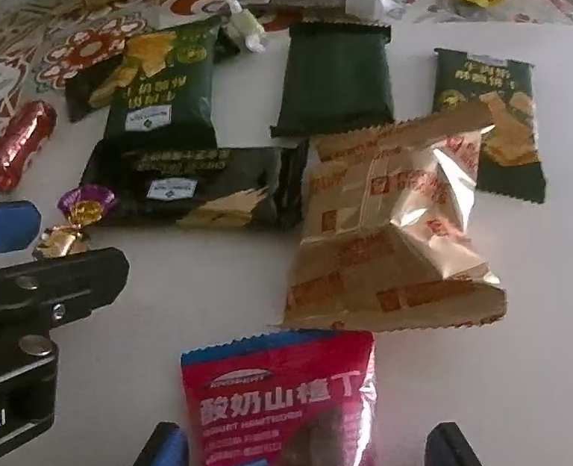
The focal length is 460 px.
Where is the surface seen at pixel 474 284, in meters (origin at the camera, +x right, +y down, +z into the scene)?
(0.048, 0.012, 0.111)

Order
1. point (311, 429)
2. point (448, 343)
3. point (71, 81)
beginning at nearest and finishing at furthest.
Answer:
point (311, 429) → point (448, 343) → point (71, 81)

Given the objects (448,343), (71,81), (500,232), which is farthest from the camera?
(71,81)

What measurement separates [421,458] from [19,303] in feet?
0.363

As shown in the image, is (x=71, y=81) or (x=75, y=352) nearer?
(x=75, y=352)

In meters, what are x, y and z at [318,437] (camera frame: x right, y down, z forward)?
(0.008, 0.050, 0.105)

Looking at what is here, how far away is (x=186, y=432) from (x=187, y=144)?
0.112 meters

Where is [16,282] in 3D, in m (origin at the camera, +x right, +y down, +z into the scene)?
(-0.065, 0.010, 0.097)

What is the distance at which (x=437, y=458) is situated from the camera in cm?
9.1

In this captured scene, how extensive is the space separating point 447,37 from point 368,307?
18.2 centimetres

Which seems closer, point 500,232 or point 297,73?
point 500,232

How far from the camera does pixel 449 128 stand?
0.471 ft

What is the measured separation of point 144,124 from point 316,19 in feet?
0.407

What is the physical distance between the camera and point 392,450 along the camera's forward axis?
0.115m

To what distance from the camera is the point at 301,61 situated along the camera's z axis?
0.682ft

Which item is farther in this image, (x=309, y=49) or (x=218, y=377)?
(x=309, y=49)

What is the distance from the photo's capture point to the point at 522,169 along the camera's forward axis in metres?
0.162

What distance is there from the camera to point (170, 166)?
0.566 feet

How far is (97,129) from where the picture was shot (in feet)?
0.674

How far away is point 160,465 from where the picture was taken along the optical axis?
0.087 metres

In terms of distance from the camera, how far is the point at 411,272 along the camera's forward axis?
0.386ft

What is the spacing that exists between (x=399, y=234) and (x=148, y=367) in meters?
0.085
